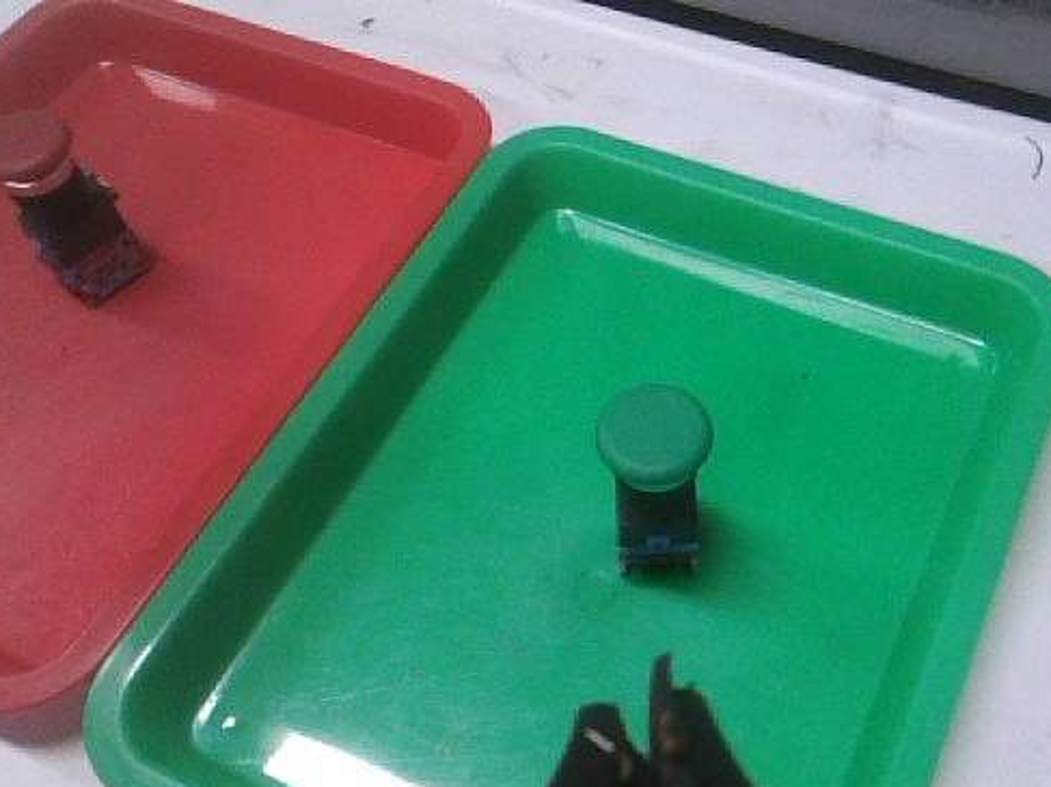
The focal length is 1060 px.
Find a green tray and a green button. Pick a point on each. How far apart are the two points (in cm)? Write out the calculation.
Green tray: pixel (342, 699), depth ≈ 37.3 cm
Green button: pixel (654, 430), depth ≈ 33.7 cm
Difference across the image ≈ 14.3 cm
Depth difference = 37.3 - 33.7 = 3.6 cm
Distance = sqrt(difference across the image^2 + depth difference^2) = sqrt(14.3^2 + 3.6^2) = 14.7 cm
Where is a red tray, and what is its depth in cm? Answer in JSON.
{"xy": [279, 167], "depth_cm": 50.9}
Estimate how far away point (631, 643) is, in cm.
38.2
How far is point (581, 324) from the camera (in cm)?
45.6
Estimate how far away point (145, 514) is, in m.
0.412
